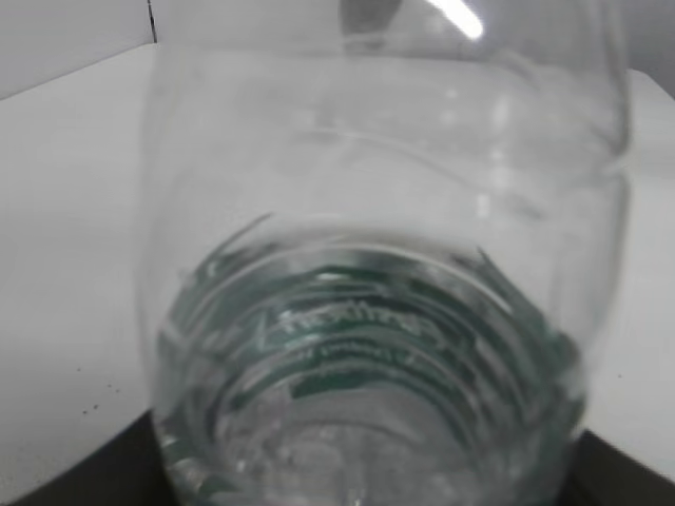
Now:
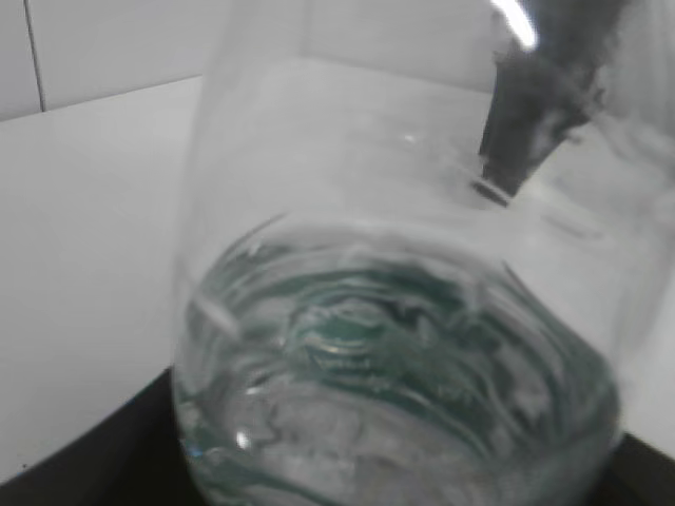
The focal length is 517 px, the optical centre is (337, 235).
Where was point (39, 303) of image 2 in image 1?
out of view
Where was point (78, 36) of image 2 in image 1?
out of view
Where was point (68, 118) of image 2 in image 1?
out of view
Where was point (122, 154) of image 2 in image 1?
out of view
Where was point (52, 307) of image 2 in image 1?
out of view
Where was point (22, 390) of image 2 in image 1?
out of view
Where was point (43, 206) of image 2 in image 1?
out of view
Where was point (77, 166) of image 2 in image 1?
out of view
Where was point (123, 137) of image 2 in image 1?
out of view
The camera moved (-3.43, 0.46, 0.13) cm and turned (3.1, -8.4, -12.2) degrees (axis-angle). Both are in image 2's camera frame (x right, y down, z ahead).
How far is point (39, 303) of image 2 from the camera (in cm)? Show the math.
In image 1: out of view, so can't triangulate
Depth ≈ 20.5 cm
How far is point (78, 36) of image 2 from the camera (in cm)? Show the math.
In image 1: out of view, so can't triangulate
Depth ≈ 40.6 cm
